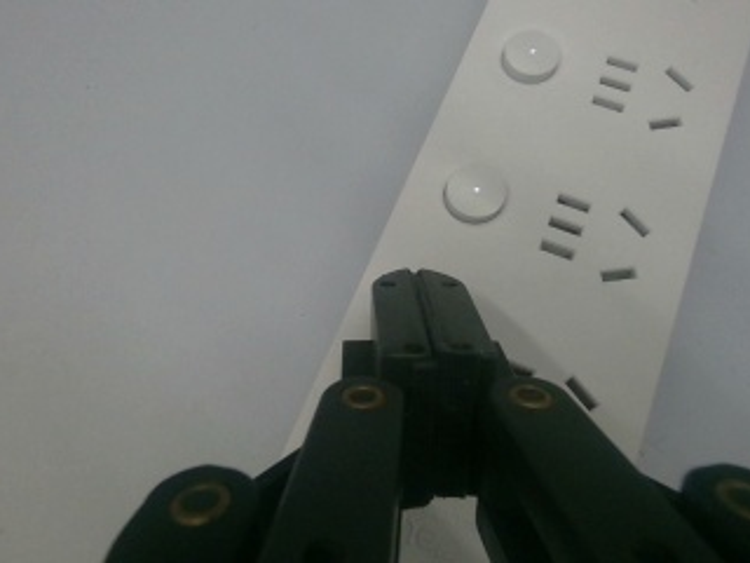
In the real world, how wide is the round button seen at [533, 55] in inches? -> 0.6 inches
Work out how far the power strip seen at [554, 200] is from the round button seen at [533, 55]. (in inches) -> 1.6 inches
